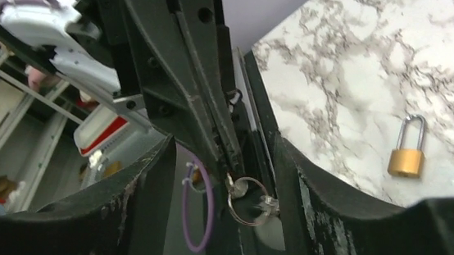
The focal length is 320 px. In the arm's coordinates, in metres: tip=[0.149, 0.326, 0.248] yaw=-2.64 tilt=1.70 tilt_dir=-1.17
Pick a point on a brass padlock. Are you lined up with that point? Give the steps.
Brass padlock: at (407, 161)
Spot straight below the gripper: (224, 145)
Gap right in the picture ≈ 0.051 m
Gap up in the picture ≈ 0.102 m, after correcting for the viewing angle (in raw pixels, the point is below the landing spot)
Picture right, in the arm's axes = (cos(yaw), sin(yaw)) = (cos(-2.64), sin(-2.64)) = (-0.877, -0.481)
Picture up, in the arm's axes = (-sin(yaw), cos(yaw)) = (0.481, -0.877)
Move = gap right × picture right + gap up × picture up = 0.051 × (-0.877, -0.481) + 0.102 × (0.481, -0.877) = (0.004, -0.114) m
Target = tip + move = (0.149, 0.326) + (0.004, -0.114) = (0.153, 0.212) m
Length of the move = √(0.004² + (-0.114)²) = 0.114 m
Lined up (within 0.02 m)? 0.114 ≥ 0.02, so no
